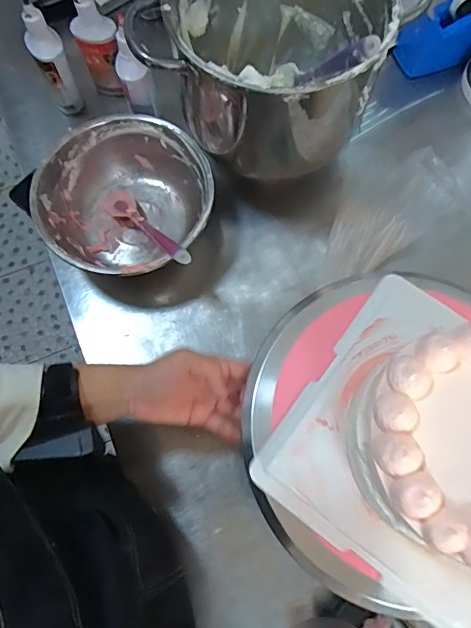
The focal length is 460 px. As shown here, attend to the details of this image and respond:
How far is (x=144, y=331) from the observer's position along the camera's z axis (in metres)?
0.577

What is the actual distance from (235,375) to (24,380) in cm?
18.8

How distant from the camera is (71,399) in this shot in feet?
1.325

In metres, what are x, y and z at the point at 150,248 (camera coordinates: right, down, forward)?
(-0.111, -0.085, 0.605)

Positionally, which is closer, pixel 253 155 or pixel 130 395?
pixel 130 395

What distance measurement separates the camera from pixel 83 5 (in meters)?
0.564

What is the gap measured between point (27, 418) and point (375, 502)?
28.4 cm

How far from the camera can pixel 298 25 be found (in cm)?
59.1

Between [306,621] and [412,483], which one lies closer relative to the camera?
[412,483]

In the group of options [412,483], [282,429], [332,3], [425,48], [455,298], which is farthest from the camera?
[425,48]

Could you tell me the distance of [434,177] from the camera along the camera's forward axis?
574 mm

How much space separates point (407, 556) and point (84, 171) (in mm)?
569

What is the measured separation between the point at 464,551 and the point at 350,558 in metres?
0.122

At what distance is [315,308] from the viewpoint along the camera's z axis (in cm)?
44.7

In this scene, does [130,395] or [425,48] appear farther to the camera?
[425,48]

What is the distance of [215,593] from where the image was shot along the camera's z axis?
487mm

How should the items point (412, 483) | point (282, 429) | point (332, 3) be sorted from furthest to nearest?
point (332, 3)
point (282, 429)
point (412, 483)

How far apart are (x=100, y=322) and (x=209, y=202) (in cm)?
20.3

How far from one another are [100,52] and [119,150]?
132mm

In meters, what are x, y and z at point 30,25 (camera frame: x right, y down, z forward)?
(-0.247, -0.347, 0.558)

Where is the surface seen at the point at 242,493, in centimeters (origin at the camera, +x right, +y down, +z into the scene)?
(0.8, 20.1, 51.6)

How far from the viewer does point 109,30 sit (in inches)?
23.20

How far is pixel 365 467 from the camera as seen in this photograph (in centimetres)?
33.7
